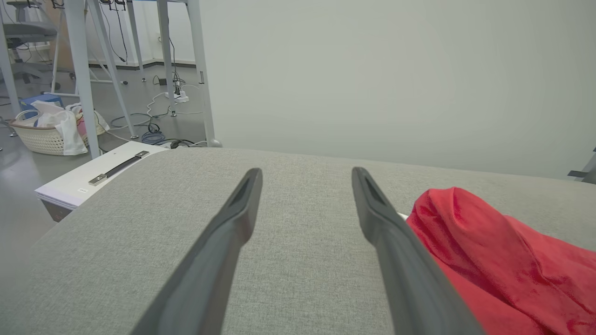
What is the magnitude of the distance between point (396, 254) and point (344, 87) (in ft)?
1.940

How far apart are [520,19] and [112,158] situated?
118.2 centimetres

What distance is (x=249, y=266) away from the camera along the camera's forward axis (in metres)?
0.238

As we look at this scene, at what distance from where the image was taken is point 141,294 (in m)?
0.209

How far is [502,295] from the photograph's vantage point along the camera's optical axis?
175mm

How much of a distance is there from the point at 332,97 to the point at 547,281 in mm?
540

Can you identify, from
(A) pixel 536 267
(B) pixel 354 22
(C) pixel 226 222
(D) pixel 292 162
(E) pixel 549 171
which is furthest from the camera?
(E) pixel 549 171

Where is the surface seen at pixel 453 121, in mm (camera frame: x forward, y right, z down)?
(619, 431, -106)

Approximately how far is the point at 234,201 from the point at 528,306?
0.790 feet

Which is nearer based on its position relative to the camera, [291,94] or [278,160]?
[278,160]

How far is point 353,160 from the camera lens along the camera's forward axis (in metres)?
0.470

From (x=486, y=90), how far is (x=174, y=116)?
1.643 metres

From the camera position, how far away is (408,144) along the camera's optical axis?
0.669 m

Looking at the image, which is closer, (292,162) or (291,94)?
(292,162)

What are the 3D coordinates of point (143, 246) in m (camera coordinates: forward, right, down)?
(0.254, -0.176, 0.099)

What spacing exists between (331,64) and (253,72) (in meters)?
0.209

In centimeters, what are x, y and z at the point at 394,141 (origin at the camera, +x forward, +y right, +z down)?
(66.8, 28.5, -5.5)

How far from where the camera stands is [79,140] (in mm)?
1002

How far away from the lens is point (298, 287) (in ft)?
0.730

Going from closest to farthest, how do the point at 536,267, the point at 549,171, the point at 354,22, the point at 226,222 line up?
1. the point at 226,222
2. the point at 536,267
3. the point at 354,22
4. the point at 549,171

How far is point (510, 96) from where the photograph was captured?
568mm

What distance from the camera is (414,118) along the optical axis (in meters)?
0.627

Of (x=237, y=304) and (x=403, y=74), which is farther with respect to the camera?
(x=403, y=74)
